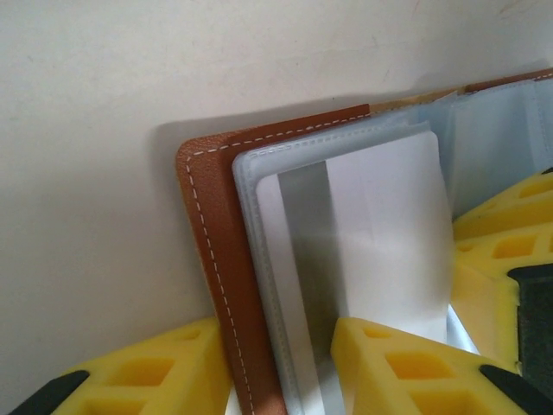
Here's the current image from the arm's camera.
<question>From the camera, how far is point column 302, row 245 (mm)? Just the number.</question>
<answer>86</answer>
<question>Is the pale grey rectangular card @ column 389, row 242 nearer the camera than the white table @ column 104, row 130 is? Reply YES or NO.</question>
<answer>NO.</answer>
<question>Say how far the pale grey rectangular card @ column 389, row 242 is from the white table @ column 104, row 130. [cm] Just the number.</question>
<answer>8</answer>
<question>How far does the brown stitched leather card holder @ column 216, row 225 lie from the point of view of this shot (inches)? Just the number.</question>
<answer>3</answer>
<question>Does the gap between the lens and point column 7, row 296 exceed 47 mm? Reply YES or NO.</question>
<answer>YES.</answer>
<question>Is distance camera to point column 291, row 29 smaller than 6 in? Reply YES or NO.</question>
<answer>YES.</answer>
